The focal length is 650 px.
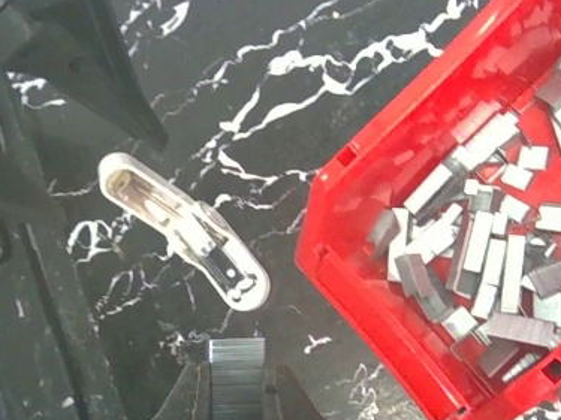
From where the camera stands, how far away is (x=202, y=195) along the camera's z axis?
389mm

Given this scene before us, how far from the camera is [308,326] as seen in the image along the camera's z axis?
0.345m

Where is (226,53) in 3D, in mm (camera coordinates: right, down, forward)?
(-33, -94, 401)

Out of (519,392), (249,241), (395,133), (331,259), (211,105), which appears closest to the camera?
(519,392)

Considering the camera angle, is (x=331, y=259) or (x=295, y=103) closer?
(x=331, y=259)

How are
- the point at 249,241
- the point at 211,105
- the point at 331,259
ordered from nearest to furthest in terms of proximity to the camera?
the point at 331,259 → the point at 249,241 → the point at 211,105

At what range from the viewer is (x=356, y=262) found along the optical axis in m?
0.312

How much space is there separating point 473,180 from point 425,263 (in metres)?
0.046

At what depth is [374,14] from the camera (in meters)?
0.366

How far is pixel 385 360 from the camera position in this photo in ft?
0.957

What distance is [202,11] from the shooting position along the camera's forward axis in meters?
0.416

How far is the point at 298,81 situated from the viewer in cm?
37.7

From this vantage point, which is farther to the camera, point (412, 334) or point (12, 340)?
point (12, 340)

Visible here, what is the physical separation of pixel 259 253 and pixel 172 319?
68mm

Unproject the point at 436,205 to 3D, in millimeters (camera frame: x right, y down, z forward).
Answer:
(74, -1, 315)

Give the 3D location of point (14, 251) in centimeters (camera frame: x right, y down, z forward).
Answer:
(-18.8, 3.0, 44.8)

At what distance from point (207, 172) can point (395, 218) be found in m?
0.125

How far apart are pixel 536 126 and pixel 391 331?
0.120 m

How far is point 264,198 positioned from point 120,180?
8.2 cm

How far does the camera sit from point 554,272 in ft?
0.950

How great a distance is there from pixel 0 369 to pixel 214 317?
17.5 cm

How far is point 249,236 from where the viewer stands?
0.371 m

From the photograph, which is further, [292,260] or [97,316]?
[97,316]
